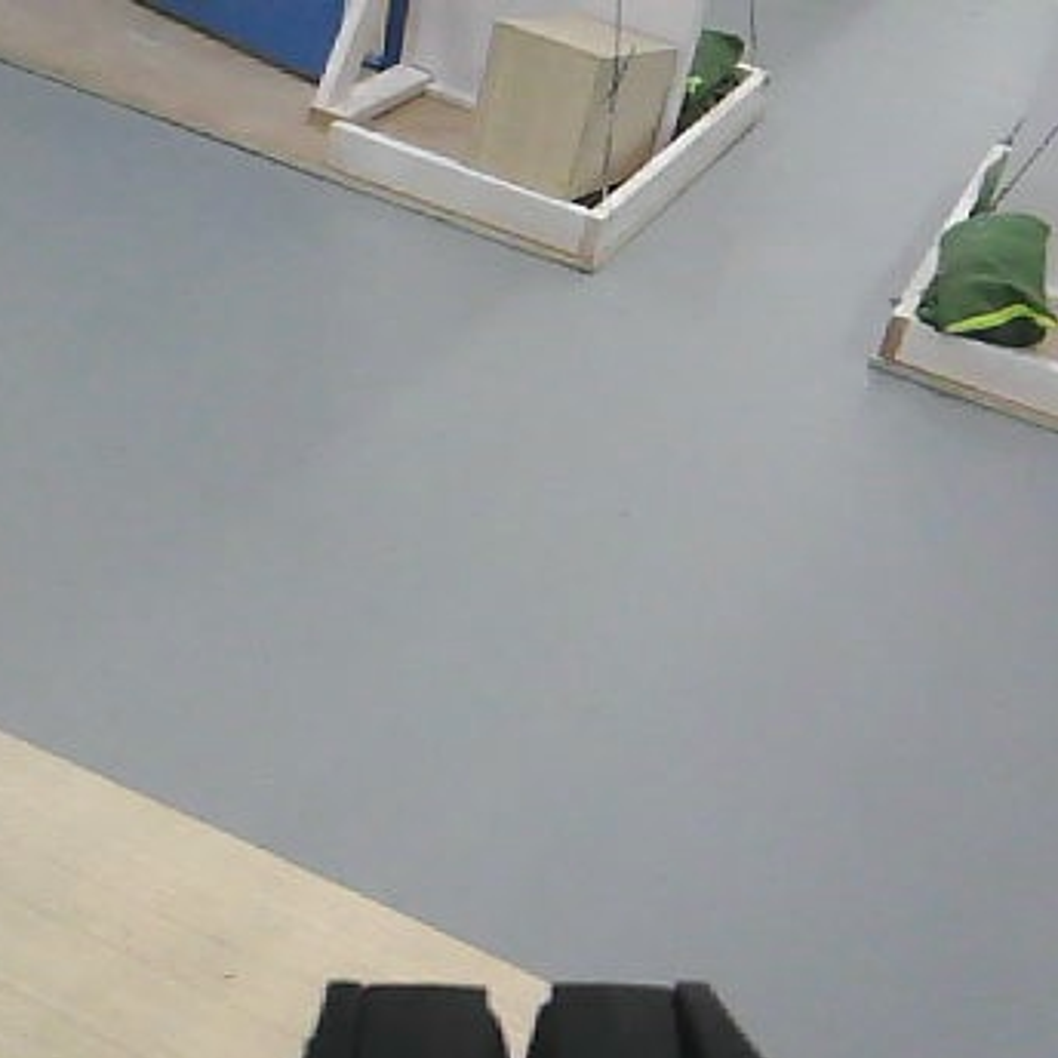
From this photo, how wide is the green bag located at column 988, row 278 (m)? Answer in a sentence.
I'd estimate 0.18m.
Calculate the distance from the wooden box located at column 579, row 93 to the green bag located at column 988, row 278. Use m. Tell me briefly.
Roughly 0.74m in a straight line.
